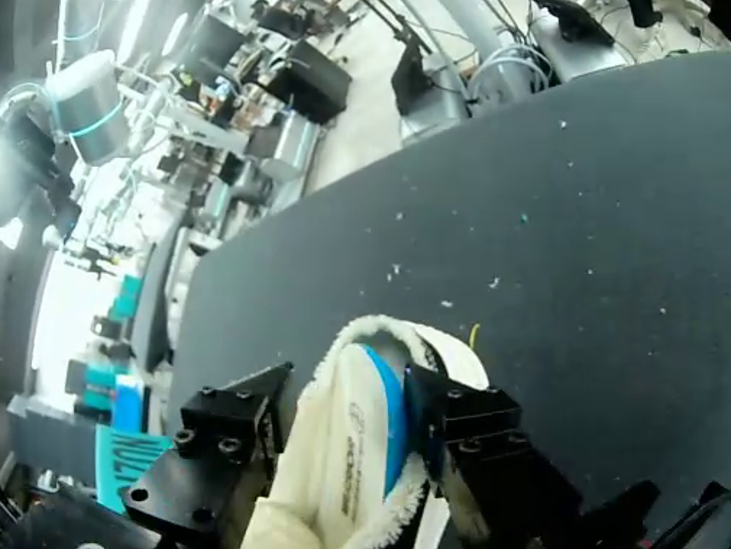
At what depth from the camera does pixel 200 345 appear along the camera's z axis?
0.42 meters

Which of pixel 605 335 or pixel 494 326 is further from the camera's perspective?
pixel 494 326

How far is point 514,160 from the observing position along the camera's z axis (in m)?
0.16

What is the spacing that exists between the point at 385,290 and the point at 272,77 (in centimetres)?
204.5

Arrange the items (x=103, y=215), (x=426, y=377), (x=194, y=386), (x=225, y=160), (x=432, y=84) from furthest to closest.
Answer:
(x=225, y=160), (x=103, y=215), (x=432, y=84), (x=194, y=386), (x=426, y=377)

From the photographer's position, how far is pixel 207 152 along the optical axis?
3211 millimetres

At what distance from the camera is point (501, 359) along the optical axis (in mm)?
132

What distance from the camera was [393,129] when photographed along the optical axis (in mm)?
1443

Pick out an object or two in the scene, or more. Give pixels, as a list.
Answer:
- blue insole (381, 412)

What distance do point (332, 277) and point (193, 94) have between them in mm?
2712

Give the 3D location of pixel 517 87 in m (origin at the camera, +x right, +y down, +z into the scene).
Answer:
(0.475, -0.559, 0.723)

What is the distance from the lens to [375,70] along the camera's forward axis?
1806mm

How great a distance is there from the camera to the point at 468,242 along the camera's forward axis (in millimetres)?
165

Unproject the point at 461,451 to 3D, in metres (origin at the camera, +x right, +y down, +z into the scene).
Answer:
(0.025, 0.045, 0.066)

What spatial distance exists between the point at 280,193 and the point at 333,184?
184.9cm

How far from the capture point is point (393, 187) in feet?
0.73

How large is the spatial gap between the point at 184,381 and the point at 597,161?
0.60 m

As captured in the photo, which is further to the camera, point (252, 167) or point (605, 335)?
point (252, 167)
